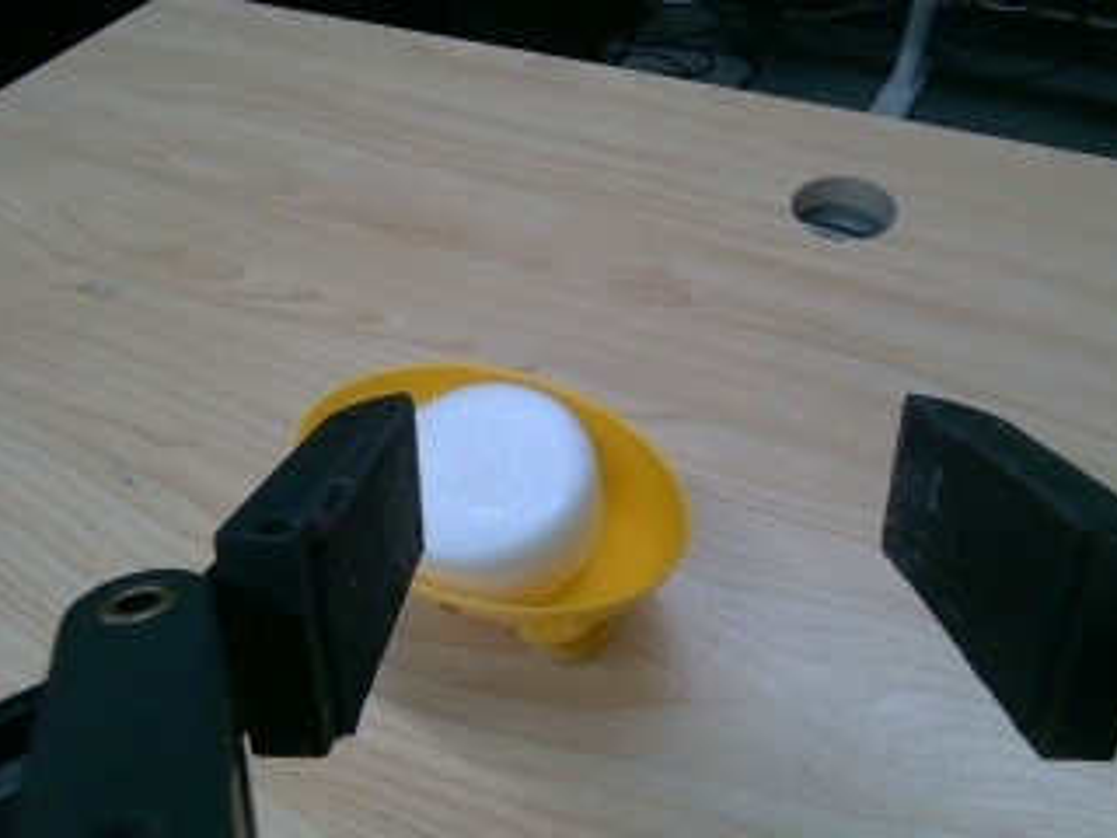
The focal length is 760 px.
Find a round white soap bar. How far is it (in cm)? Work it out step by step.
Pixel: (507, 462)
Opposite edges: (511, 385), (511, 598)
Size in pixels = 598 - 385 = 213 px
Actual size ~ 6.4 cm
Depth = focal length * actual size / size in pixels = 760 * 6.4 / 213 = 22.8 cm
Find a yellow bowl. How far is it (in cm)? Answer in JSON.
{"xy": [563, 623], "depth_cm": 20.2}
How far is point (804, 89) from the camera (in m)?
1.513
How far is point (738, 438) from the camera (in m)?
0.292
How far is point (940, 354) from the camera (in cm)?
31.1
